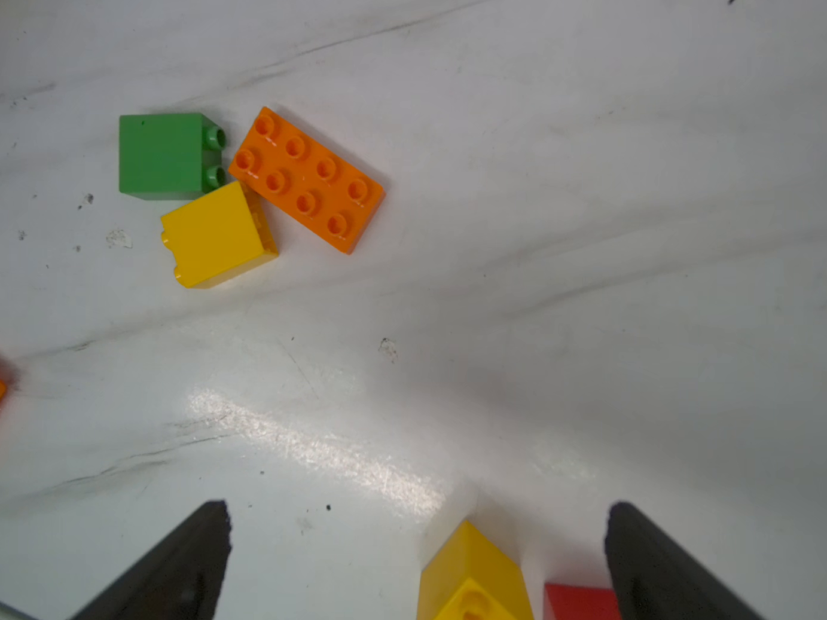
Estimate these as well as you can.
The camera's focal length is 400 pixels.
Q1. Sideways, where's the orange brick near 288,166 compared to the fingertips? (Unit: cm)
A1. It comes to 5.8 centimeters left.

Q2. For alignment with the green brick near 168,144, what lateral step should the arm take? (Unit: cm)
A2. Just about 10.9 centimeters left.

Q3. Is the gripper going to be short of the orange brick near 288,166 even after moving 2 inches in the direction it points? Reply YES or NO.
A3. YES

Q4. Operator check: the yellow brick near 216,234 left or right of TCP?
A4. I'm going with left.

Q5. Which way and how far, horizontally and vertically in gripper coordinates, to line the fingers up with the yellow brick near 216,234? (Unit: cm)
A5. Shift 8.7 centimeters left and 3.6 centimeters up.

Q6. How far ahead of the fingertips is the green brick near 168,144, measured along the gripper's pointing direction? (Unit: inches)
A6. 4.8 inches in the pointing direction.

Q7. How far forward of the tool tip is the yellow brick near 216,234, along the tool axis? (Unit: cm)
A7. 10.4 centimeters.

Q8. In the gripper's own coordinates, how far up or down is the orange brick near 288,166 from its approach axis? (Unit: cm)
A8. It's 6.0 centimeters up.

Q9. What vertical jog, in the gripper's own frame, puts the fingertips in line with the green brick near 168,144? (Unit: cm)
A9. The gripper should go 6.8 centimeters up.

